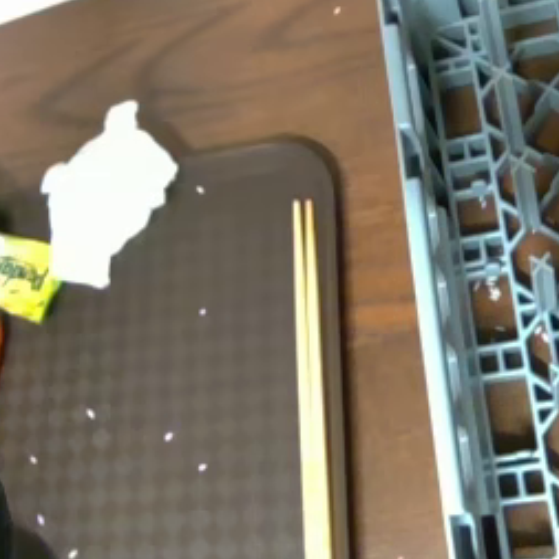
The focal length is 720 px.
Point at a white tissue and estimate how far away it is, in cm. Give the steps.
Pixel: (107, 186)
Edge pixels: (50, 267), (143, 132)
Size in pixels = sqrt((143 - 50)^2 + (267 - 132)^2) = 164 px
Real size: about 11.6 cm
Distance from the camera = focal length * real size / size in pixels = 720 * 11.6 / 164 = 50.9 cm
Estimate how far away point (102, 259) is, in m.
0.503
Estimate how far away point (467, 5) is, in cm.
46.5
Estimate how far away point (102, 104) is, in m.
0.555
